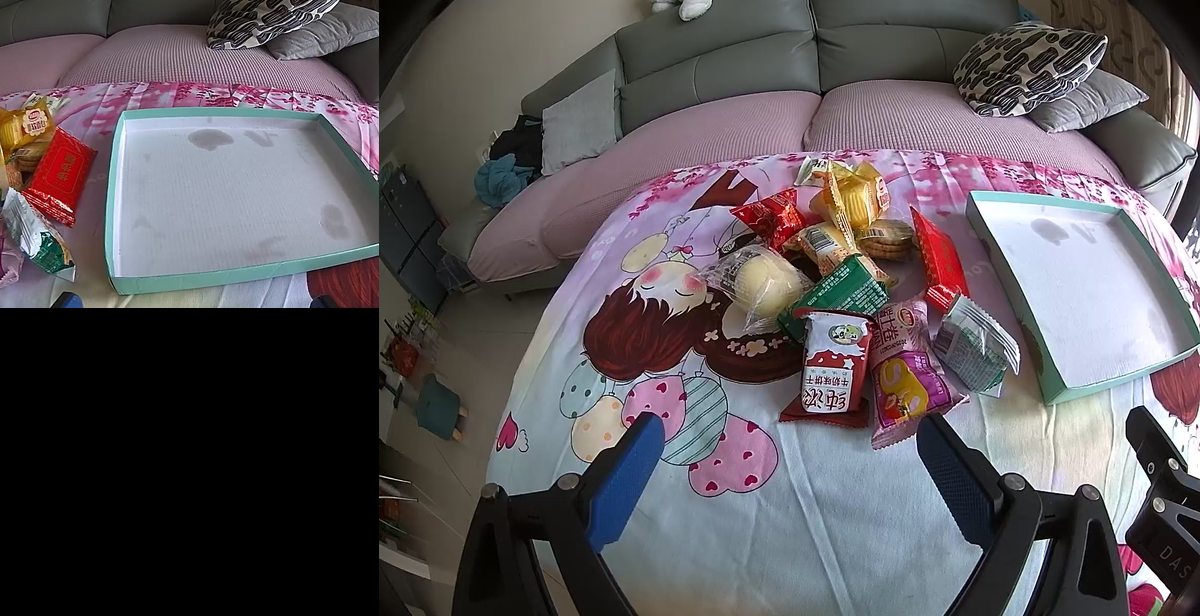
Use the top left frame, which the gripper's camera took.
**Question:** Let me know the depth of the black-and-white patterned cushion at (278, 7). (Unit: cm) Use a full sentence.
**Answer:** Along the camera's viewing axis, the black-and-white patterned cushion at (278, 7) is 55cm out.

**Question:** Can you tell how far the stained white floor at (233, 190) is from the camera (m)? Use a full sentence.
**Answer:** The stained white floor at (233, 190) has a depth from the camera of 0.27m.

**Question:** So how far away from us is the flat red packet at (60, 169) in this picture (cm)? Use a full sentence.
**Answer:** The depth of the flat red packet at (60, 169) is 26cm.

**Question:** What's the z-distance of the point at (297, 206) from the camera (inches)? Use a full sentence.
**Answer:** From the lens, the point at (297, 206) is about 10in away.

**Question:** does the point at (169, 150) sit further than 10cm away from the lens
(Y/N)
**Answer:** Y

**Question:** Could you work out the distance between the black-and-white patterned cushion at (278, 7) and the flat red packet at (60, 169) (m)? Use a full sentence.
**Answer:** Between the black-and-white patterned cushion at (278, 7) and the flat red packet at (60, 169), the distance is 0.57m.

